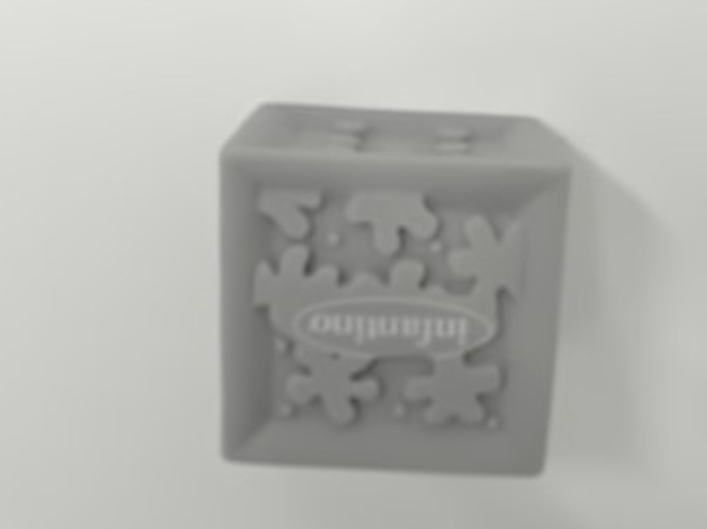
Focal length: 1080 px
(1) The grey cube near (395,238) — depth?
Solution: Roughly 17.1 centimetres
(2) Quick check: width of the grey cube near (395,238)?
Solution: Roughly 5.3 centimetres
